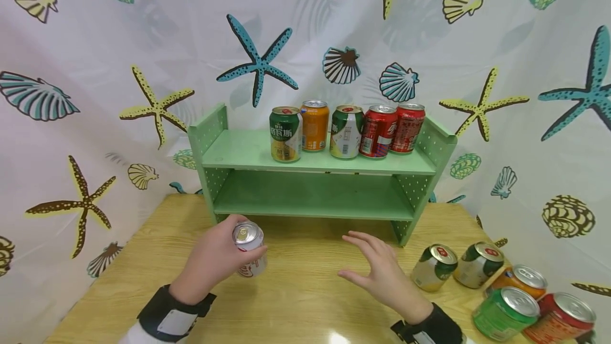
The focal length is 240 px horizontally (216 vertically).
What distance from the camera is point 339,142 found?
495 millimetres

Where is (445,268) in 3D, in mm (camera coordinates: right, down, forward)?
(282, 215, 478)

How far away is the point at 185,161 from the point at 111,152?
0.176 metres

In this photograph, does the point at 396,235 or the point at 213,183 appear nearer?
the point at 213,183

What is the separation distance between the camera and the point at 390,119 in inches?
18.70

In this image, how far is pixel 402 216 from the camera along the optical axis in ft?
1.892

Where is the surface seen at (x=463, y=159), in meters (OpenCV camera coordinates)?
(0.469, -0.040, 0.705)

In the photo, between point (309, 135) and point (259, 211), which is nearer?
point (309, 135)

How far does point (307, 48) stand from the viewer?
54.3 centimetres

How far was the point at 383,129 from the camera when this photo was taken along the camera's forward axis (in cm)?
48.4

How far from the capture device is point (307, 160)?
51.9 cm

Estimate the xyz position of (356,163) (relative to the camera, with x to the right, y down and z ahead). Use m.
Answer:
(0.112, -0.019, 0.516)

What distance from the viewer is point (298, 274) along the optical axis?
22.11 inches

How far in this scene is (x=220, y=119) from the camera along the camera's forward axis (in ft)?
2.021

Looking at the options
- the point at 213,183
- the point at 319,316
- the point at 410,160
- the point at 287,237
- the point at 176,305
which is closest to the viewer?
the point at 176,305

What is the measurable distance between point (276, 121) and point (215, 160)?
0.165 meters

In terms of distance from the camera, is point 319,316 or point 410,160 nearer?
point 319,316

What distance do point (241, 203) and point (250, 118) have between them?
249 millimetres

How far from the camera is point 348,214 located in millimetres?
595

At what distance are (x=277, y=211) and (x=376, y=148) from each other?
28.4cm

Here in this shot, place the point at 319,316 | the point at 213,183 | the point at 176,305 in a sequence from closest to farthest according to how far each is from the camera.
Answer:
1. the point at 176,305
2. the point at 319,316
3. the point at 213,183

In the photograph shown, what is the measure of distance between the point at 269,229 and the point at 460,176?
61.1cm

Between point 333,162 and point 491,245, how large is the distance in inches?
15.45
